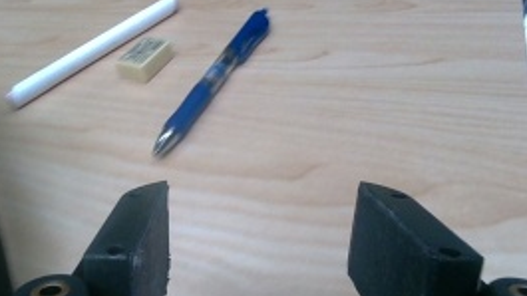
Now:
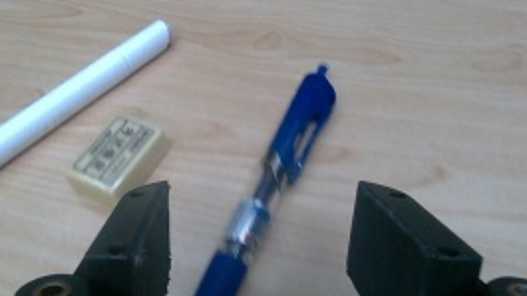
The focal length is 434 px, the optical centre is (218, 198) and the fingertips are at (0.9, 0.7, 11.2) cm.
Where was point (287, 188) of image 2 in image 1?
[237, 64]
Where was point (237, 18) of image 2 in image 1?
out of view
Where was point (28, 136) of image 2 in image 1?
[95, 53]
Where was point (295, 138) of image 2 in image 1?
[242, 41]
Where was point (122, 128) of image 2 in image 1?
[147, 41]
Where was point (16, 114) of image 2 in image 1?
[88, 41]
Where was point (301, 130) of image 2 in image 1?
[246, 38]
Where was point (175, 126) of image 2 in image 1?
[178, 46]
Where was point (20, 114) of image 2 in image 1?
[91, 41]
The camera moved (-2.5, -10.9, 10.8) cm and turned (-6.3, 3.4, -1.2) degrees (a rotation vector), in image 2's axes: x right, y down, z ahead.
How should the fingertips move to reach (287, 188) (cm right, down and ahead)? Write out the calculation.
Same point in image 1: (237, 64)
Lens distortion: small
Corrected for the turn = (237, 64) rotated by (6.3, -3.4, 1.2) degrees = (215, 10)
Shift in y = 10 - 188 = -178 px
Pixels from centre = 10 - 198 = -188 px
Depth = (focal length · move down - pixels from centre · move ahead) / shift = (434 · (-10.9) - (-188) · 10.8) / (-178) = (-4730.6 - (-2030.4)) / (-178) = -2700.2 / (-178) = 15.2 cm
Right of the camera = (x - centre x) · depth / focal length = (287 - 218) · 15.2 / 434 = 2.4 cm
Down from the camera = (y - centre y) · depth / focal length = (188 - 198) · 15.2 / 434 = -0.4 cm
From the fingertips = (right, down, depth) - fingertips = (2.4, -0.4, 15.2) - (0.9, 0.7, 11.2) = (1.5, -1.1, 4.0) cm
Would closing now pinch that exact spot? no
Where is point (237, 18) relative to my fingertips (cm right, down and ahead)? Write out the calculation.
Same point in image 1: out of view, so can't triangulate
Estimated depth ≈ 21.4 cm
Right of the camera = (x - centre x) · depth / focal length = (237 - 218) · 21.4 / 434 = 0.9 cm
Down from the camera = (y - centre y) · depth / focal length = (18 - 198) · 21.4 / 434 = -8.9 cm
From the fingertips = (right, down, depth) - fingertips = (0.9, -8.9, 21.4) - (0.9, 0.7, 11.2) = (0.0, -9.6, 10.2) cm
Would closing now pinch that exact spot? no
